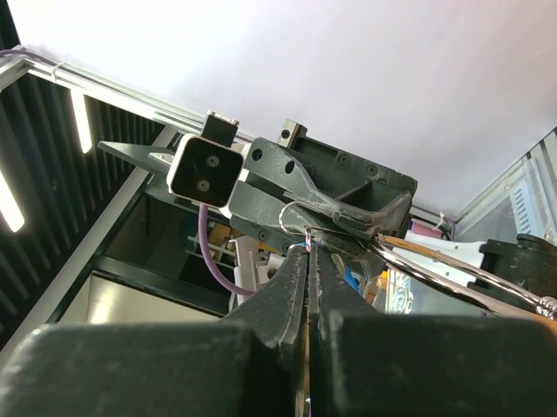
Give me the range from the camera to the point at (179, 301). In cm, please. No need to be exact.
Answer:
413
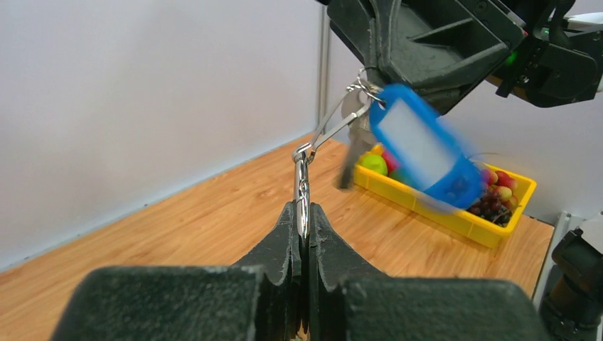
Give me the range from the camera to the point at (527, 128). In cm, please. No need to be exact.
Answer:
70
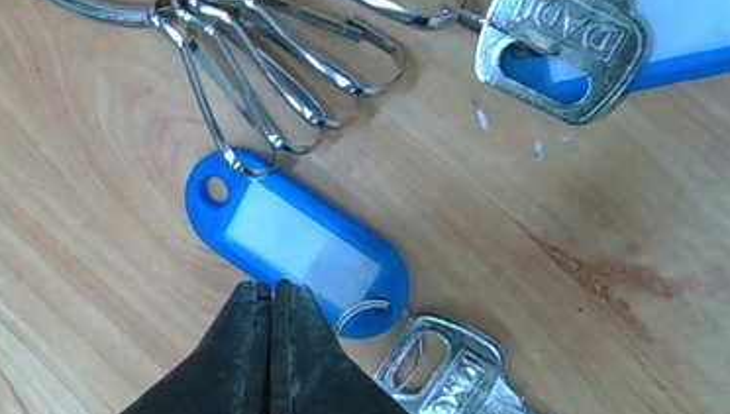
Give me the range from the camera to the point at (55, 87). In cm, please. No need to be exact.
Answer:
17
